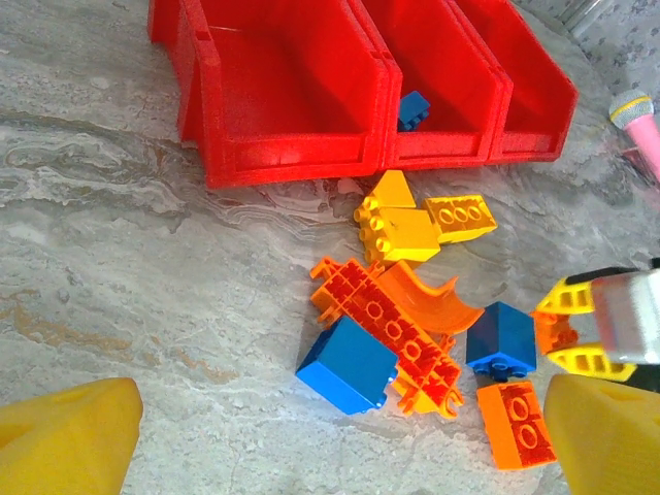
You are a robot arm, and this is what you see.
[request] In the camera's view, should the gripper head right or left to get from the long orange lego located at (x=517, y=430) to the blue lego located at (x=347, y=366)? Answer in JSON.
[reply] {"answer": "left"}
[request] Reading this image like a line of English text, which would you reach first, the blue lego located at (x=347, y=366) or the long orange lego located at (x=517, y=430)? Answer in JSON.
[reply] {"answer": "the blue lego"}
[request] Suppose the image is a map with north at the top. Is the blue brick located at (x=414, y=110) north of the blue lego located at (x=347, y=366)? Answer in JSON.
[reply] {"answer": "yes"}
